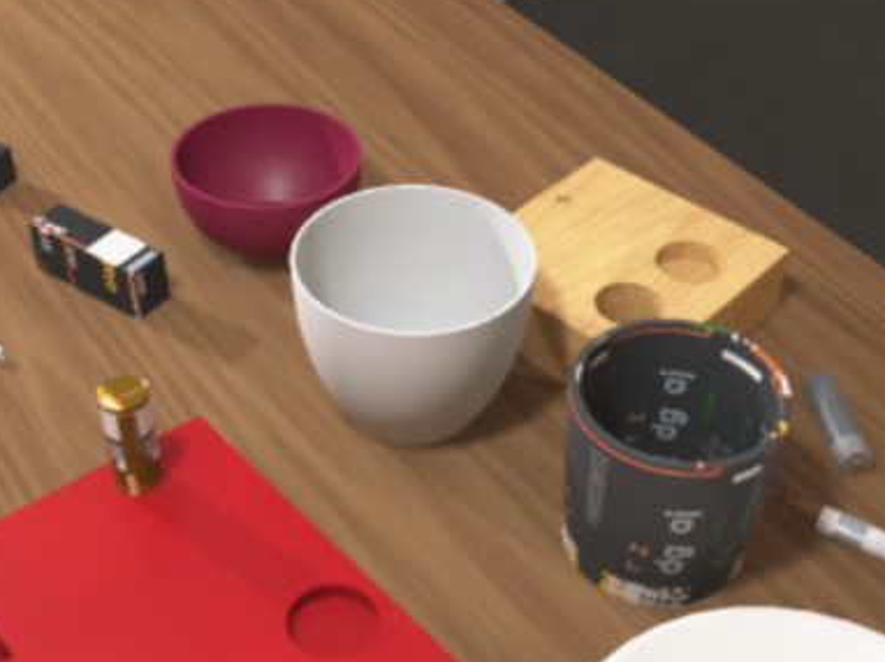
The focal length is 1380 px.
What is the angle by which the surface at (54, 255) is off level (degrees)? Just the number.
90
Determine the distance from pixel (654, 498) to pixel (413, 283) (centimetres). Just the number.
18.1
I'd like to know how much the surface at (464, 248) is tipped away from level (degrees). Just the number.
83
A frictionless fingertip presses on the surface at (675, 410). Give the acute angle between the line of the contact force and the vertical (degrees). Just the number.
87
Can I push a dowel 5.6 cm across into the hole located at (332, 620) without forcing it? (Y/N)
N
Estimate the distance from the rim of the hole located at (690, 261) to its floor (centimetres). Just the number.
1.1
